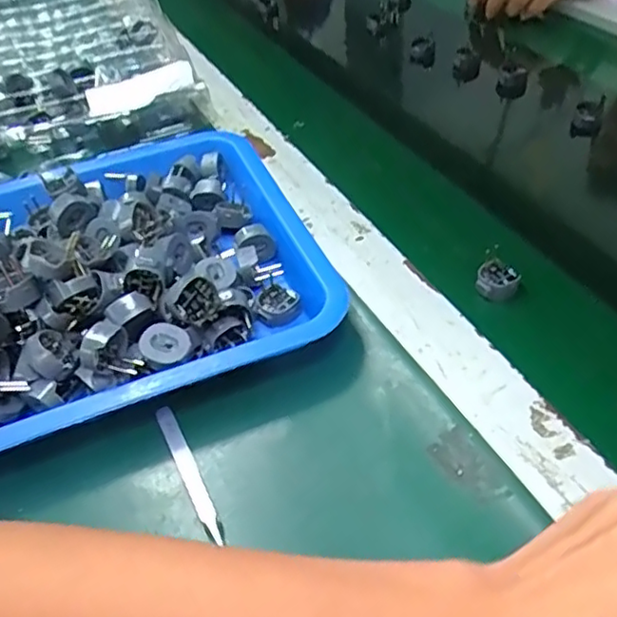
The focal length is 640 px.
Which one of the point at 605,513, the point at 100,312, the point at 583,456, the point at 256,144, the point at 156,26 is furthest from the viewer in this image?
the point at 156,26

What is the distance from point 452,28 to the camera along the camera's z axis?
106.3cm

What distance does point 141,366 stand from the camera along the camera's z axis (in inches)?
14.37

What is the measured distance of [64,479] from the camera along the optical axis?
1.167ft

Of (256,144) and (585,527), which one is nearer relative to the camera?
(585,527)

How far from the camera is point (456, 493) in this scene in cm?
31.6

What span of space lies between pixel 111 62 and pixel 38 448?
50.2 centimetres

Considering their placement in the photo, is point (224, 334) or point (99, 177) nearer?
point (224, 334)

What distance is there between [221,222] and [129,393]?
0.556 ft

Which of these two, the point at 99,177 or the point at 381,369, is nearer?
the point at 381,369

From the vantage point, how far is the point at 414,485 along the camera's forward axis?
32.2cm

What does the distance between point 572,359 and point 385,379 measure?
11.4cm

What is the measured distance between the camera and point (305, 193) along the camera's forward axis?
522 millimetres

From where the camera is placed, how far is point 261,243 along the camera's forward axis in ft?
1.466

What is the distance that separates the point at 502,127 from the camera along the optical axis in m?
1.404

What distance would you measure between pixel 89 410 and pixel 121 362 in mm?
37

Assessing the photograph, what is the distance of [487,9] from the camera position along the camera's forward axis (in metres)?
0.767

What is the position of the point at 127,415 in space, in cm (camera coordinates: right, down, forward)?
(-10.6, 6.3, 37.5)

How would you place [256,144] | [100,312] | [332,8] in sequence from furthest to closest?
[332,8], [256,144], [100,312]

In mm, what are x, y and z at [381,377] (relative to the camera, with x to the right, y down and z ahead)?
(43, 40, 372)

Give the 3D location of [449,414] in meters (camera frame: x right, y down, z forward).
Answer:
(0.076, 0.058, 0.348)

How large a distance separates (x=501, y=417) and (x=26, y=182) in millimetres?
405

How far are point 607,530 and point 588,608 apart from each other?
3.0cm
